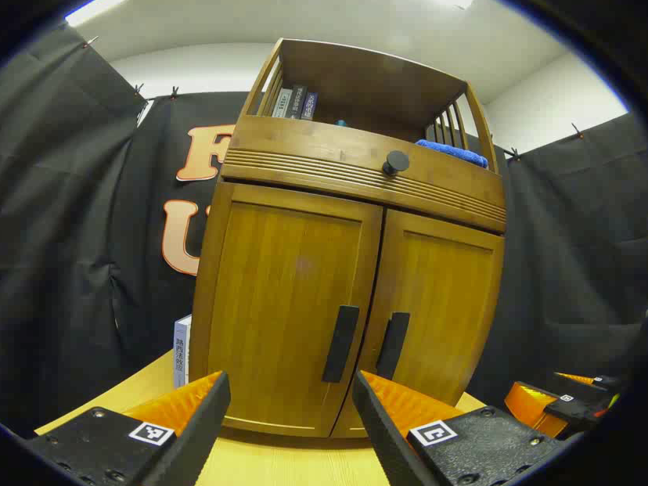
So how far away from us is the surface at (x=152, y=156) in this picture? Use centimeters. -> 83.2cm
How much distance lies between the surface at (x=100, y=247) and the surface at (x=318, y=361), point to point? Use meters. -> 0.962m
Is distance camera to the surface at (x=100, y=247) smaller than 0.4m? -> nope
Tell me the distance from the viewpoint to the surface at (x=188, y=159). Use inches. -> 34.0in
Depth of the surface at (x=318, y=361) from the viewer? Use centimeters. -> 29.2cm
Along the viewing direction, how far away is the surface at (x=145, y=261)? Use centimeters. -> 80.9cm
